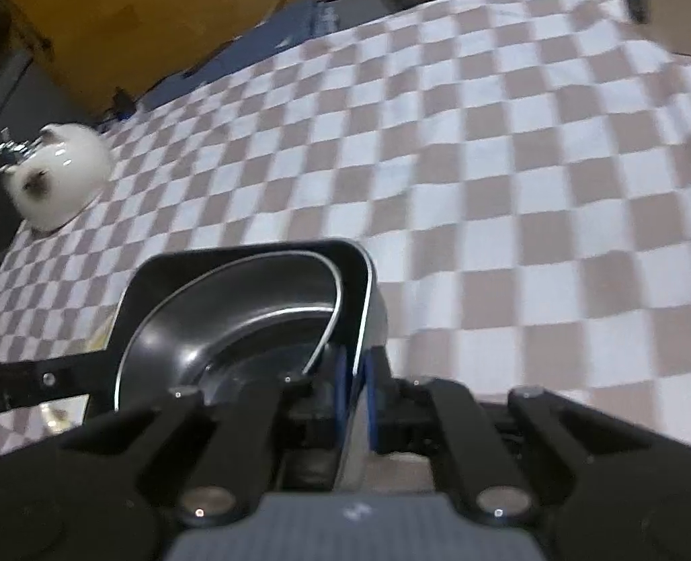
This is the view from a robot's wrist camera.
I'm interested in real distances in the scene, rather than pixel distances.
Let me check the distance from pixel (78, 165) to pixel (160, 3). 30.8 inches
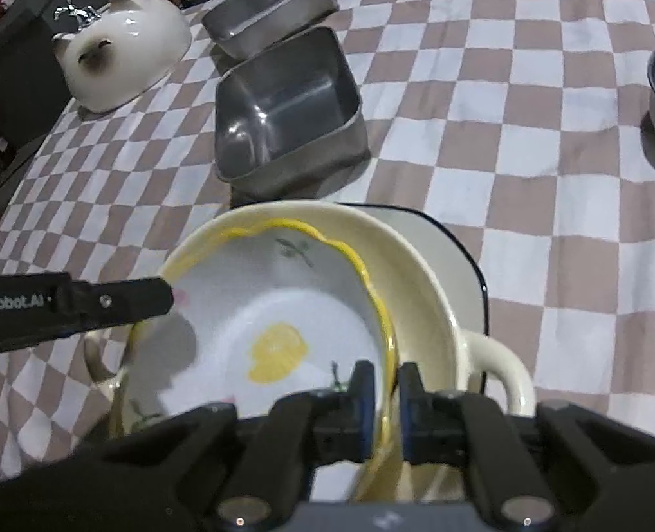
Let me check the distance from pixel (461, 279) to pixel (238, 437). 5.5 inches
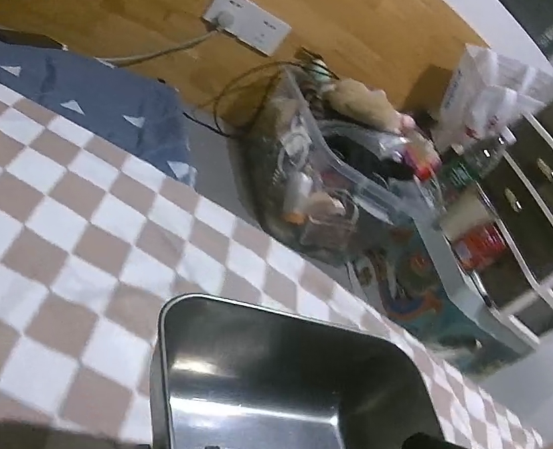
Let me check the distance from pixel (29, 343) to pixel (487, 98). 38.0 inches
